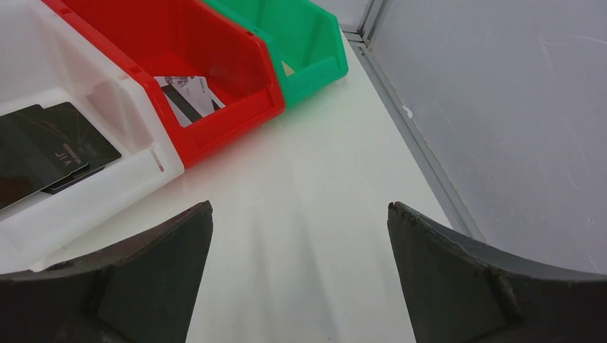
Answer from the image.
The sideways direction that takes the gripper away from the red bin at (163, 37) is right.
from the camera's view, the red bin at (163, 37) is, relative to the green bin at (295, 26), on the left.
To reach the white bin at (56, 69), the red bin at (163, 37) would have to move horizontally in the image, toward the left.
